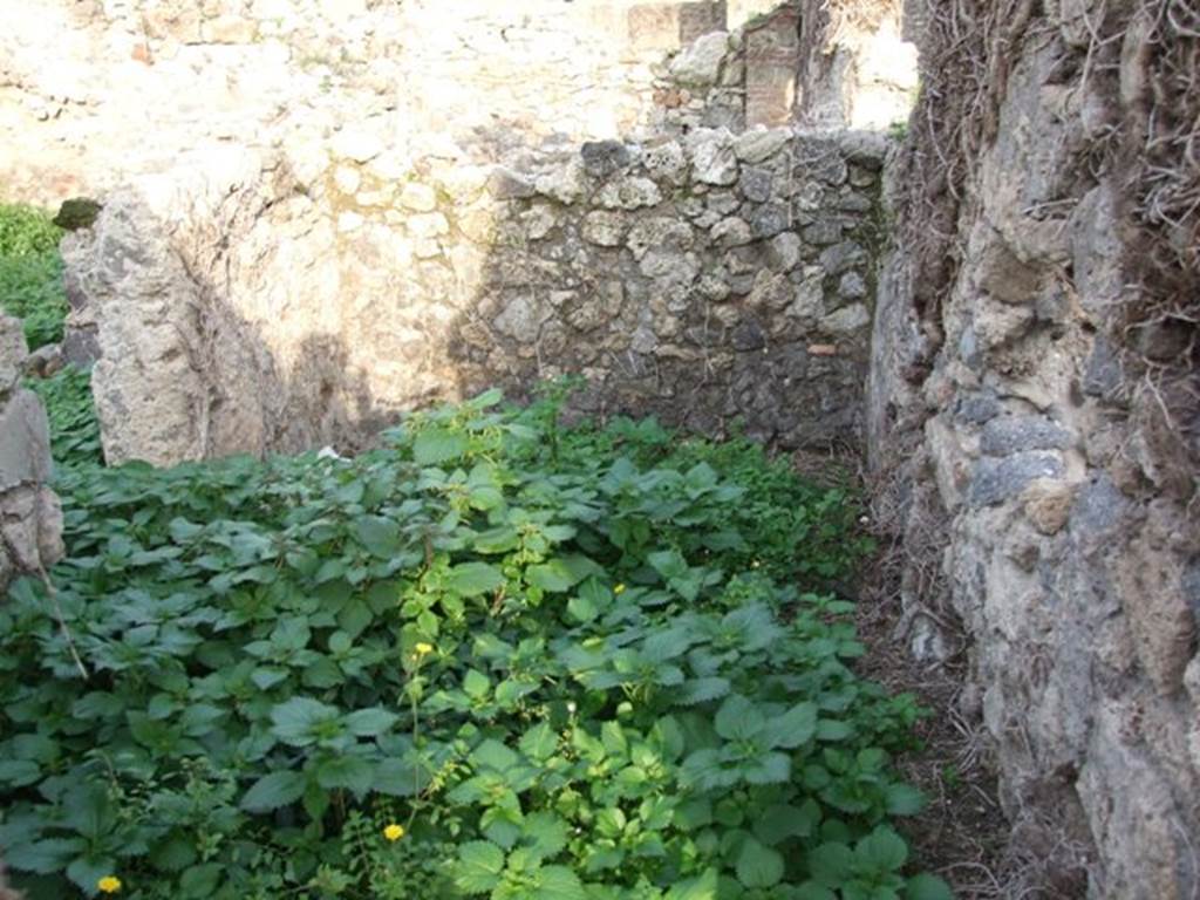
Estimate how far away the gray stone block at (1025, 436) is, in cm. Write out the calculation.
Opposite edges: (979, 444), (1070, 435)
True size ≈ 21.5 cm
Size in pixels = √((1070 − 979)² + (444 − 435)²) = 91 px
Focal length ≈ 1370 px
Depth = focal length × true size ÷ size in pixels = 1370 × 21.5 ÷ 91 = 323.7 cm
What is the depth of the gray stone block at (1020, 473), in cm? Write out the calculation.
Opposite edges: (969, 484), (1063, 470)
True size ≈ 22.2 cm
Size in pixels = √((1063 − 969)² + (484 − 470)²) = 95 px
Depth = focal length × true size ÷ size in pixels = 1370 × 22.2 ÷ 95 = 320.1 cm
